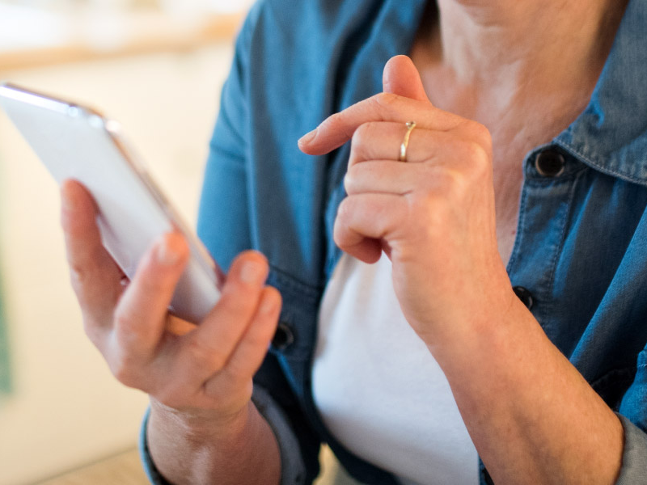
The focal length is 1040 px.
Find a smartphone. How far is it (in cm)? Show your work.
Position in the image: (112, 188)
Opposite edges: (8, 82), (213, 305)
Size in pixels = √((213 - 8)² + (305 - 82)²) = 303 px
Actual size ≈ 14.0 cm
Distance = focal length × actual size / size in pixels = 1040 × 14.0 / 303 = 48.1 cm
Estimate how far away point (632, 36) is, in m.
0.627
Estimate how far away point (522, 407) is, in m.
0.546
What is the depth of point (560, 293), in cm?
63.1
